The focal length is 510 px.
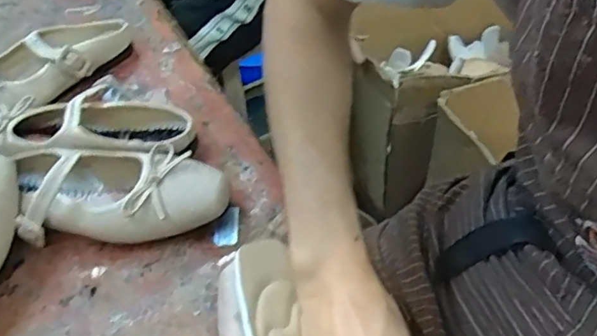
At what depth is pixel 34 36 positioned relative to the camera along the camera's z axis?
0.593 meters

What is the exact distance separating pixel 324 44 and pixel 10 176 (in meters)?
0.282

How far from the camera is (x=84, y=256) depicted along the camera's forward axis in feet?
1.414

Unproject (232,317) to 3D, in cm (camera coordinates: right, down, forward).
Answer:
(-4.3, 9.8, 33.3)

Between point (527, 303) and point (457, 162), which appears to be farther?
point (457, 162)

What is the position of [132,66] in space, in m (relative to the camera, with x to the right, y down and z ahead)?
(-0.203, -0.124, 0.620)

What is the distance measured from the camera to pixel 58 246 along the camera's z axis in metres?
0.436

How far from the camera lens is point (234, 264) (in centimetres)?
35.5

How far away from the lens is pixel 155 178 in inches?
16.94

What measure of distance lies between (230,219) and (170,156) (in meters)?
0.077

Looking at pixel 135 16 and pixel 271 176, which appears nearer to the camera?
pixel 271 176

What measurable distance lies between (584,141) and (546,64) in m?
0.040

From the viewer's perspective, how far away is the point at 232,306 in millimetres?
335

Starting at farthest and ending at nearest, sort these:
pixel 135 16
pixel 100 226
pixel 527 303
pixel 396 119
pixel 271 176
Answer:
pixel 396 119 > pixel 135 16 > pixel 271 176 > pixel 100 226 > pixel 527 303

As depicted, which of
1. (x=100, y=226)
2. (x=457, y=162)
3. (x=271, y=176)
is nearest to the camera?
(x=100, y=226)

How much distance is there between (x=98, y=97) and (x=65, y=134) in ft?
0.190

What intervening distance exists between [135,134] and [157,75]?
11.4cm

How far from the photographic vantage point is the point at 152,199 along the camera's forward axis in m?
0.420

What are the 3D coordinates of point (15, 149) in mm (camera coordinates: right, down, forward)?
(-262, -17, 466)

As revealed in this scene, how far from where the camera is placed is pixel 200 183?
43.1 centimetres

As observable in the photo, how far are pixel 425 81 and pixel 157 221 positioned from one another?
62.5 centimetres

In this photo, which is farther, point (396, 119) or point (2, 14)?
point (396, 119)

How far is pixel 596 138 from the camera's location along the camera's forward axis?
0.219 m
